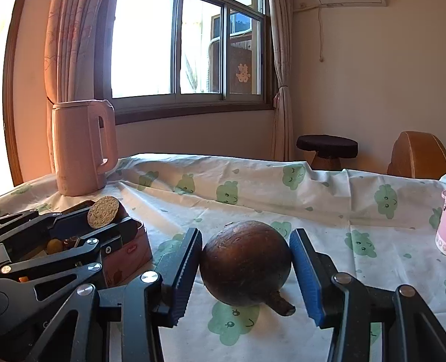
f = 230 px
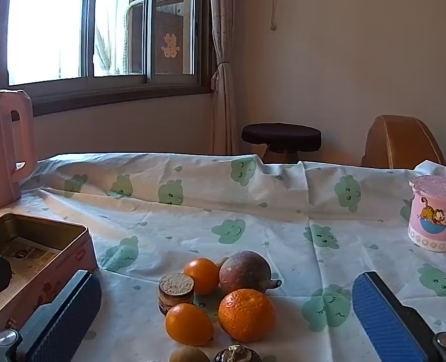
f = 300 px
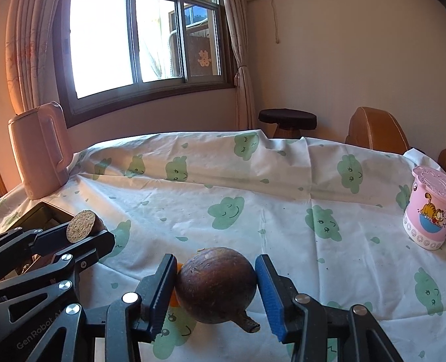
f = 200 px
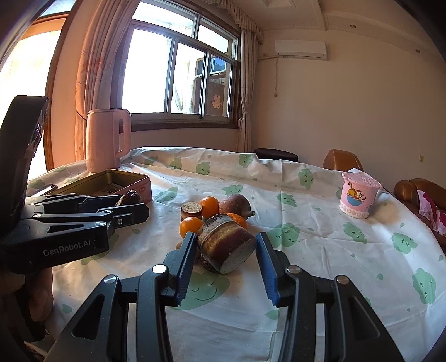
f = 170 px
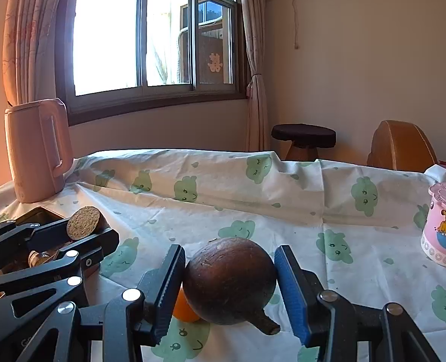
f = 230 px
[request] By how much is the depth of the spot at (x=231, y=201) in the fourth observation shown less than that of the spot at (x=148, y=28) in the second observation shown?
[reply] 1559 mm
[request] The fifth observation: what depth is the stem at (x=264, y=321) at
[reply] about 88 mm
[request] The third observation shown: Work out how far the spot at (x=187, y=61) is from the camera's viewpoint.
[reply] about 1621 mm
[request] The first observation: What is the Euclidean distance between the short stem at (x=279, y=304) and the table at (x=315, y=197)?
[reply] about 295 mm
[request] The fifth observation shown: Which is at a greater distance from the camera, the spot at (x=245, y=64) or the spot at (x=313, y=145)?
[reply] the spot at (x=245, y=64)
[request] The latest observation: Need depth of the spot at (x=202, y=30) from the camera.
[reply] about 1771 mm
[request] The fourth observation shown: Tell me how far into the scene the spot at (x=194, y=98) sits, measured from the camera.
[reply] about 1770 mm
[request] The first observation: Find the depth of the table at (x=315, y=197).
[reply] about 355 mm
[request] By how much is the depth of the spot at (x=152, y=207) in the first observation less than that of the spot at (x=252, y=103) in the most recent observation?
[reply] 1876 mm
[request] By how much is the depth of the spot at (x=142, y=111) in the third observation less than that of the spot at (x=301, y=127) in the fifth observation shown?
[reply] 731 mm
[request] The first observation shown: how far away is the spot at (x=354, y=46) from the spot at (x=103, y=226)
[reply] about 2629 mm
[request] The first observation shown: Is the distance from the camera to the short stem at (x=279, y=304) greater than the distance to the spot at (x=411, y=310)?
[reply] yes
